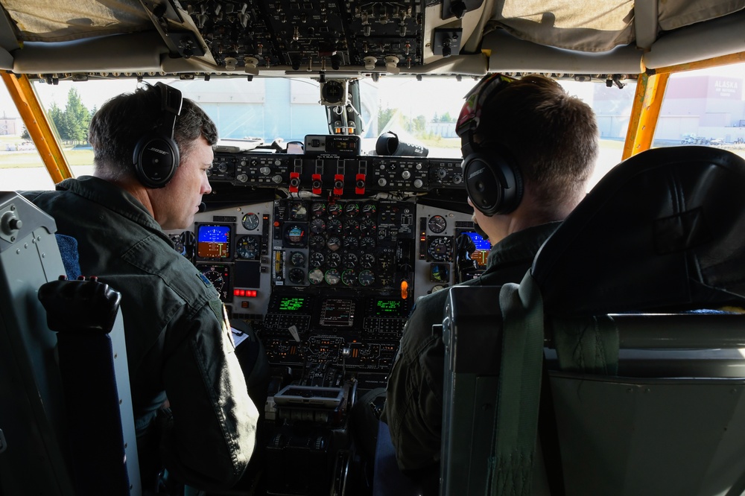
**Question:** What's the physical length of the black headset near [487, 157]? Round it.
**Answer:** 0.20 metres

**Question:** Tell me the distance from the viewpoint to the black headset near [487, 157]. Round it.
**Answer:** 1.11 metres

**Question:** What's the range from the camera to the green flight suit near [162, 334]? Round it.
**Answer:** 1.11 metres

